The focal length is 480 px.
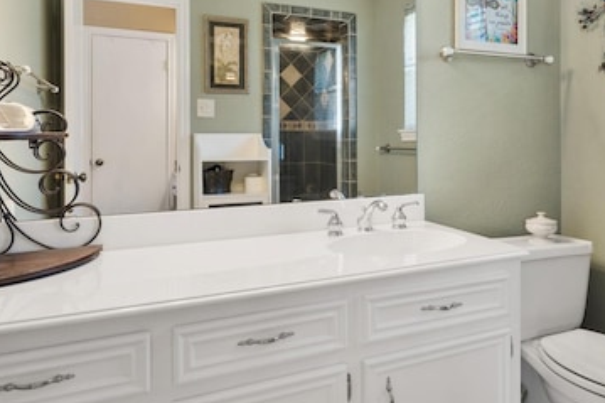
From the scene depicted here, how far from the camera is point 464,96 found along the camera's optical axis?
6.49 ft

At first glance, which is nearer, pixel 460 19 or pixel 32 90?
pixel 32 90

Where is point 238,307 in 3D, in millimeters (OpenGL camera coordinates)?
(-138, -237, -1153)

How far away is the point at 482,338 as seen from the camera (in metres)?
1.42

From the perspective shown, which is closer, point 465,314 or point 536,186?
point 465,314

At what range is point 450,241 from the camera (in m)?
1.66

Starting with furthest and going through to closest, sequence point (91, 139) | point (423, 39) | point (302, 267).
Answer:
point (423, 39) → point (91, 139) → point (302, 267)

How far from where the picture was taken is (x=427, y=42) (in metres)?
1.89

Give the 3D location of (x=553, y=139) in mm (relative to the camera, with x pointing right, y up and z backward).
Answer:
(1203, 298, -2152)

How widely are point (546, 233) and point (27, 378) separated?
5.92 ft

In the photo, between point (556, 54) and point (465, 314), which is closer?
point (465, 314)

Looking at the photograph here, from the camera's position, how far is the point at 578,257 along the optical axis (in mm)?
1835

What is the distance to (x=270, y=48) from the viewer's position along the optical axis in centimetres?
168

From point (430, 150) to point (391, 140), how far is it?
0.60 ft

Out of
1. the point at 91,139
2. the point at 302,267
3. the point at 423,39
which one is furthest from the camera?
the point at 423,39

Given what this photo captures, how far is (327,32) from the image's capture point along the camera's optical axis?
1744mm

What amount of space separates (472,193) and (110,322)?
5.01 ft

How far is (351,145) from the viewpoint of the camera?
1.85m

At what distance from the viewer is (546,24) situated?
2.07 meters

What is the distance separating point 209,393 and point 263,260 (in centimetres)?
39

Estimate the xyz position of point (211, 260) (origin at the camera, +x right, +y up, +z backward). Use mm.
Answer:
(-255, -165, -1471)

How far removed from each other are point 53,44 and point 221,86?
50cm

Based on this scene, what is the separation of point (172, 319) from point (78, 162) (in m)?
0.70
